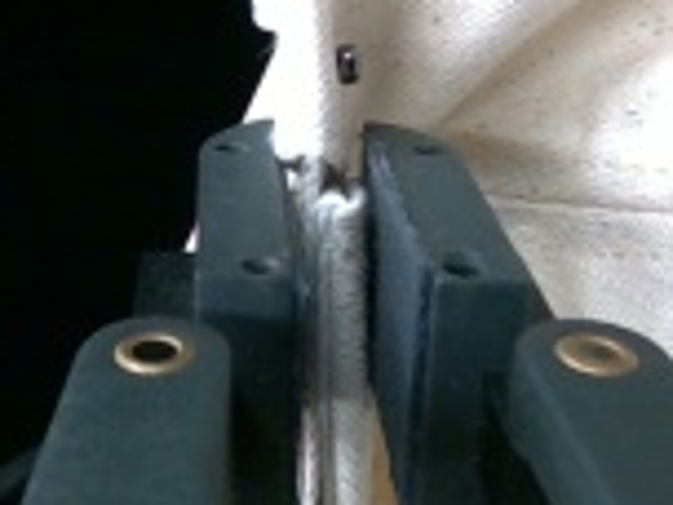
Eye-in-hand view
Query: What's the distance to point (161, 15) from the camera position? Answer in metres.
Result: Close to 1.130 m.
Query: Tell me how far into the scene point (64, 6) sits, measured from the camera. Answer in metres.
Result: It's 1.060 m away.
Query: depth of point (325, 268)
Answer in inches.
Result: Approximately 3.8 in.
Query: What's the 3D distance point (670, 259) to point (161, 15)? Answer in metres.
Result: Looks like 1.050 m.
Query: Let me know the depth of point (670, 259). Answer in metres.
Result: It's roughly 0.155 m from the lens.
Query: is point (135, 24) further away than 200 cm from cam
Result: No.
